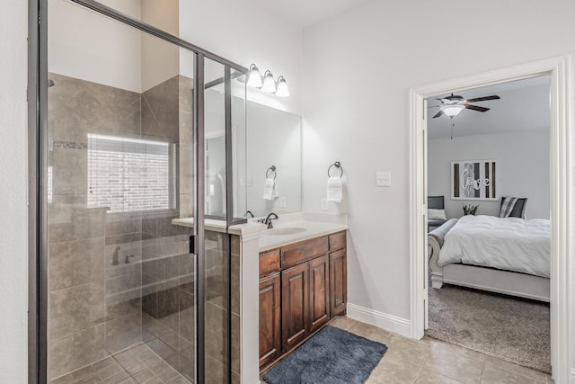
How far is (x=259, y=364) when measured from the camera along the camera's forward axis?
1905 mm

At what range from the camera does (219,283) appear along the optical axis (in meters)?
1.77

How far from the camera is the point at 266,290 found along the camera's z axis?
77.8 inches

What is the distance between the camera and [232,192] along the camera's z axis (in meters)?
1.87

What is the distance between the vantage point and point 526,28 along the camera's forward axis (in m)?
1.95

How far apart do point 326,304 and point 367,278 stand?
17.8 inches

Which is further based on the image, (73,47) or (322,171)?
(322,171)

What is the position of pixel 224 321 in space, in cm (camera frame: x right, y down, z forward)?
(-38, 78, 177)

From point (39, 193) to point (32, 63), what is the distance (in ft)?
1.45

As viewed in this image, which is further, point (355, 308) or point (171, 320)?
point (355, 308)

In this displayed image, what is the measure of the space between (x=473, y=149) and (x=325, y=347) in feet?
19.8

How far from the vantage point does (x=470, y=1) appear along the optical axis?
2146 millimetres

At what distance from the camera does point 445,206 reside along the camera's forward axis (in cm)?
682

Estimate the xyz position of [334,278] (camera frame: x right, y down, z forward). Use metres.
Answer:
(0.42, 0.77, 2.66)

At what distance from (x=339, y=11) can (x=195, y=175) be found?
223 centimetres

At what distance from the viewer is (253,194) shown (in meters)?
2.75

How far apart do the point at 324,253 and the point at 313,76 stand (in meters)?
1.81

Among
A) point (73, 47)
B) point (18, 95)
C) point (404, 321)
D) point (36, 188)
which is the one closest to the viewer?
point (18, 95)

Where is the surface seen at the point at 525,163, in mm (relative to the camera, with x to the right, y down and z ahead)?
(4725, -572, 5883)

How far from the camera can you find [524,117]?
17.7ft

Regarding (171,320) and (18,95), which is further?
(171,320)

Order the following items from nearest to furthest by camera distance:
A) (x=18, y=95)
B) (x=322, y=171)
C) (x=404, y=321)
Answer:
(x=18, y=95)
(x=404, y=321)
(x=322, y=171)

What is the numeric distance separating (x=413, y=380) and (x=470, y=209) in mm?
5499
